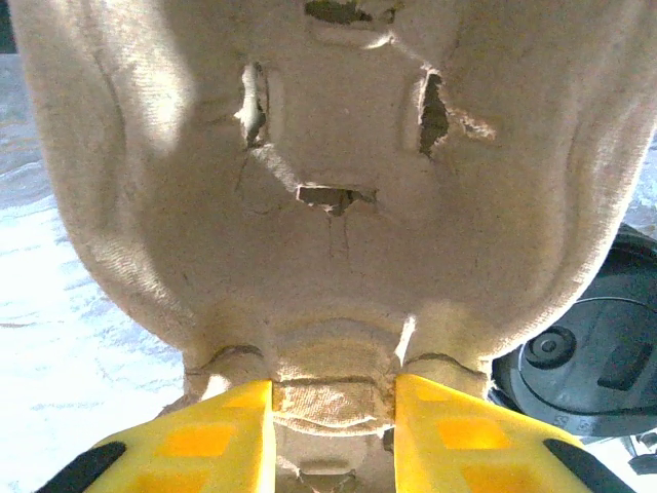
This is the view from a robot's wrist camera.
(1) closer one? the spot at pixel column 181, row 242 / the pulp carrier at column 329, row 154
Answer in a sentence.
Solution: The spot at pixel column 181, row 242 is nearer.
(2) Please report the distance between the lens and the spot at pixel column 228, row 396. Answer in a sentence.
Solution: The spot at pixel column 228, row 396 sits about 81 mm away.
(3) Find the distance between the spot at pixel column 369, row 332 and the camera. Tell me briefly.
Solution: 88 mm or so.
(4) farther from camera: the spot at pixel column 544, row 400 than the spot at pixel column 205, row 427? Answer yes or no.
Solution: Yes
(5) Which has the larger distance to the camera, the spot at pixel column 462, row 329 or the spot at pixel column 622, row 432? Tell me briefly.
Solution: Farther: the spot at pixel column 622, row 432
